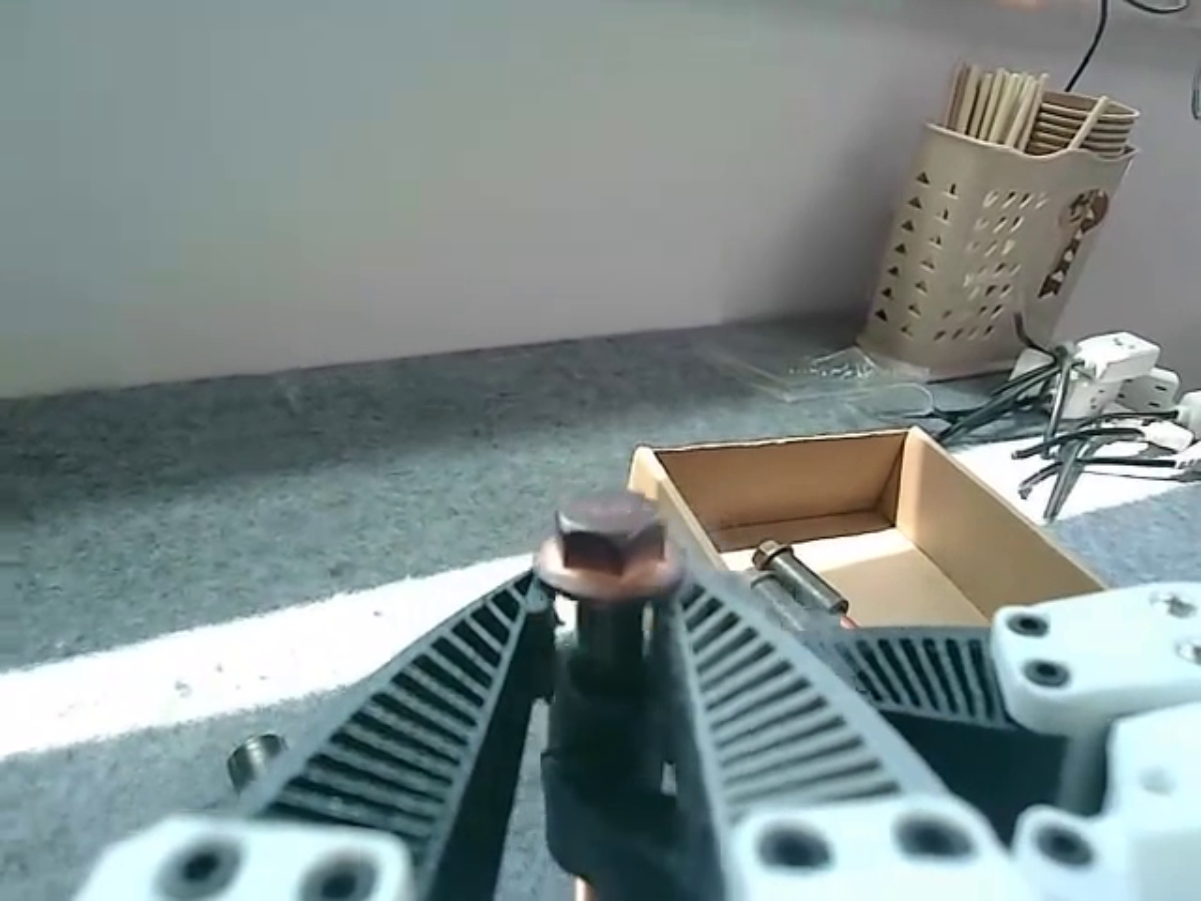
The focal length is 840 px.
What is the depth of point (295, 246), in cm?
45.0
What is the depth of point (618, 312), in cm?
57.8
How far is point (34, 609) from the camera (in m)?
0.308
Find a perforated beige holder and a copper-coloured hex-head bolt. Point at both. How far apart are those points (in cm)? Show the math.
Perforated beige holder: pixel (995, 229), depth ≈ 54.5 cm
Copper-coloured hex-head bolt: pixel (610, 552), depth ≈ 10.9 cm
Offset in the image plane ≈ 29.6 cm
Depth offset = 54.5 − 10.9 = 43.6 cm
Distance = √(offset in the image plane² + depth offset²) = √(29.6² + 43.6²) = 52.7 cm
